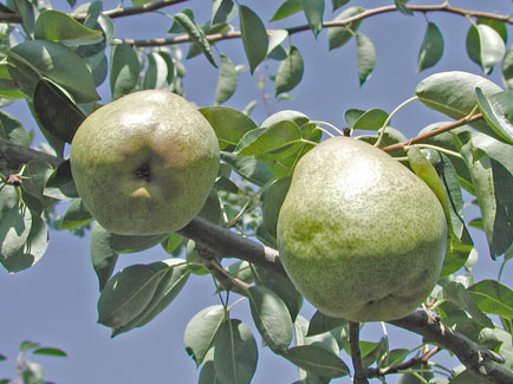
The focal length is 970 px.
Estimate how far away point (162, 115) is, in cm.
46.4
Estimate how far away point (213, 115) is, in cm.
50.2
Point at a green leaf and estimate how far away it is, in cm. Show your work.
Pixel: (497, 189)
Opposite edges: (488, 137), (506, 249)
Span in the image = sqrt((506 - 488)**2 + (249 - 137)**2) = 113 px
Actual span ~ 5.5 cm
Distance from the camera = focal length * actual span / span in the image = 970 * 5.5 / 113 = 47.2 cm
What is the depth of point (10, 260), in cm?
54.1
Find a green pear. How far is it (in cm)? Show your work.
Pixel: (359, 232)
Opposite edges: (317, 147), (400, 317)
Span in the image = sqrt((400 - 317)**2 + (317 - 147)**2) = 189 px
Actual span ~ 8.5 cm
Distance from the camera = focal length * actual span / span in the image = 970 * 8.5 / 189 = 43.6 cm
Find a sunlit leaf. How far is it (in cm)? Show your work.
Pixel: (430, 47)
Opposite edges: (424, 69), (435, 25)
Span in the image = sqrt((435 - 424)**2 + (69 - 25)**2) = 45 px
Actual span ~ 3.8 cm
Distance from the camera = focal length * actual span / span in the image = 970 * 3.8 / 45 = 81.9 cm
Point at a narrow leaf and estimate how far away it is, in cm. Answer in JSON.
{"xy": [499, 300], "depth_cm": 54.4}
